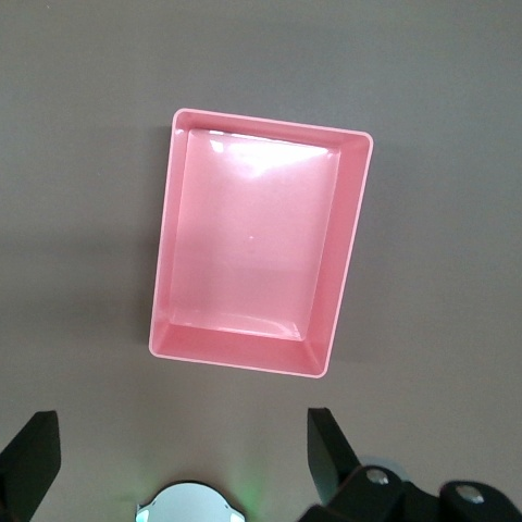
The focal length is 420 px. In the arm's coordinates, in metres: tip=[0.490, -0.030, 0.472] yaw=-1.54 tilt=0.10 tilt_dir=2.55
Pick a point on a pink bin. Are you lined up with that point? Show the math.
Pink bin: pixel (350, 239)
Where the gripper would land: (219, 239)
Offset right in the picture ≈ 0.167 m
Offset up in the picture ≈ 0.013 m
Picture right, in the arm's axes = (cos(yaw), sin(yaw)) = (cos(-1.54), sin(-1.54)) = (0.031, -1.000)
Picture up, in the arm's axes = (-sin(yaw), cos(yaw)) = (1.000, 0.031)
Move = offset right × picture right + offset up × picture up = 0.167 × (0.031, -1.000) + 0.013 × (1.000, 0.031) = (0.018, -0.167) m
Goal = tip + move = (0.490, -0.030) + (0.018, -0.167) = (0.508, -0.197) m
Length of the move = √(0.018² + (-0.167)²) = 0.168 m
Lined up (within 0.02 m)? 0.168 ≥ 0.02, so no
